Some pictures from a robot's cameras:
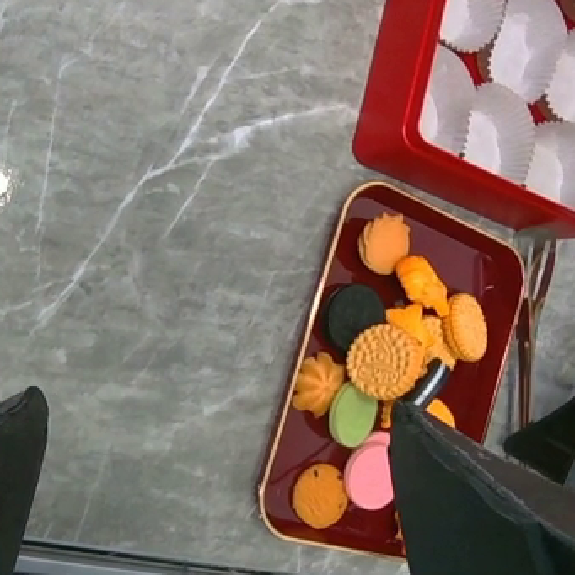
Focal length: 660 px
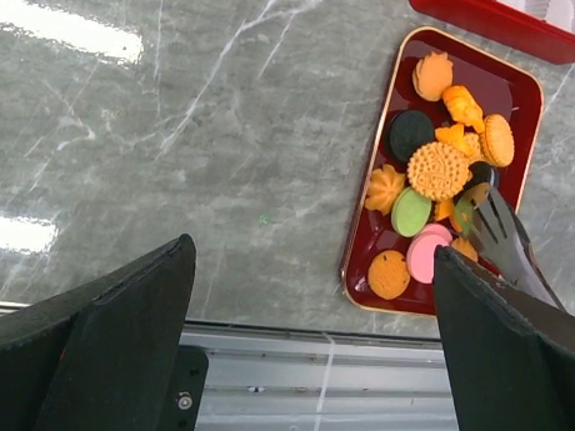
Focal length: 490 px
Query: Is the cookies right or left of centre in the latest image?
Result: Right.
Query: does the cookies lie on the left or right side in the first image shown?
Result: Right.
